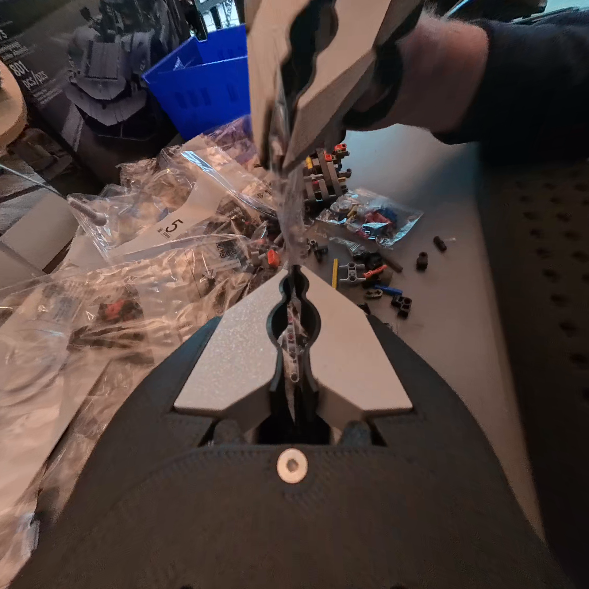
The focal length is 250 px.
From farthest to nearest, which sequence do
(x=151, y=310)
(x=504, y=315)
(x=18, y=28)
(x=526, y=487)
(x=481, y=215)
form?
1. (x=18, y=28)
2. (x=481, y=215)
3. (x=151, y=310)
4. (x=504, y=315)
5. (x=526, y=487)

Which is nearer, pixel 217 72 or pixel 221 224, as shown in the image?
pixel 221 224

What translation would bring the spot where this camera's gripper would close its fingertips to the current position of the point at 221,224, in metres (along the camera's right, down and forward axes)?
(-0.083, -0.063, 0.127)

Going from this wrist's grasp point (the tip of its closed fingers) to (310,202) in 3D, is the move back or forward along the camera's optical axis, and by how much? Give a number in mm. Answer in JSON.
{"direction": "forward", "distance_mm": 131}

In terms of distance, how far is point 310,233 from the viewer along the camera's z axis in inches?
11.05

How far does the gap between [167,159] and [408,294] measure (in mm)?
375

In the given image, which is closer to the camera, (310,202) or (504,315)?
(504,315)

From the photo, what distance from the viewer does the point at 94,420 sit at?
0.200 metres

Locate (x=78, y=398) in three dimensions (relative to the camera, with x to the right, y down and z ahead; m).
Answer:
(-0.187, 0.090, 0.213)

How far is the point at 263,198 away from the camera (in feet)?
0.959

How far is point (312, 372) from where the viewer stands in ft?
0.239

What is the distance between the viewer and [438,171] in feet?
0.970

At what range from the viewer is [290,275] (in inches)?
4.87

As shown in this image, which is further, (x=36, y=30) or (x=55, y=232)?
(x=55, y=232)

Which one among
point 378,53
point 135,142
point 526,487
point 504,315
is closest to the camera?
point 378,53

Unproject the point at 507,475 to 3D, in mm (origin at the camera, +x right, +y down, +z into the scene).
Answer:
(123, 105, 143)

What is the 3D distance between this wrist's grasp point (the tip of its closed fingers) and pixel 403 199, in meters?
0.202

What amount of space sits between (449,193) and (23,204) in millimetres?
3025

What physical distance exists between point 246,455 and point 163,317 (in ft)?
0.660

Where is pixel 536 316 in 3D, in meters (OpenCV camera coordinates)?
(0.166, 0.015, 0.170)

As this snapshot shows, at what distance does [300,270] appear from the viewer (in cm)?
12.5

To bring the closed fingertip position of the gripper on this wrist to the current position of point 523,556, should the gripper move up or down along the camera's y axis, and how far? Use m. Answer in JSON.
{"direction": "down", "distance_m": 0.059}

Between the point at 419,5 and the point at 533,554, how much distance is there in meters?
0.190

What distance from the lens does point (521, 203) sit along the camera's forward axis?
0.222 m

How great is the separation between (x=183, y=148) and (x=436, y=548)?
0.460 metres

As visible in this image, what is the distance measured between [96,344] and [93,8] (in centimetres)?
46.3

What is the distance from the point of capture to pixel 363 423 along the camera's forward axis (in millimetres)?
61
